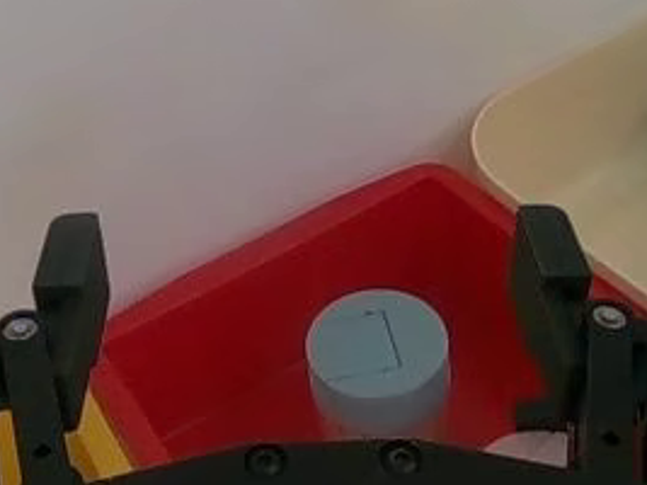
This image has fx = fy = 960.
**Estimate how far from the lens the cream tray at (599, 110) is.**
around 48.9 cm

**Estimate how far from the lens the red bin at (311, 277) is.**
around 42.1 cm

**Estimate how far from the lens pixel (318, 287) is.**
around 42.7 cm

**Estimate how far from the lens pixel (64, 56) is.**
around 33.3 cm

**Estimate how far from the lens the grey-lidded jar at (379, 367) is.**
around 33.3 cm

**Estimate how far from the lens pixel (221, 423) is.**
around 42.7 cm

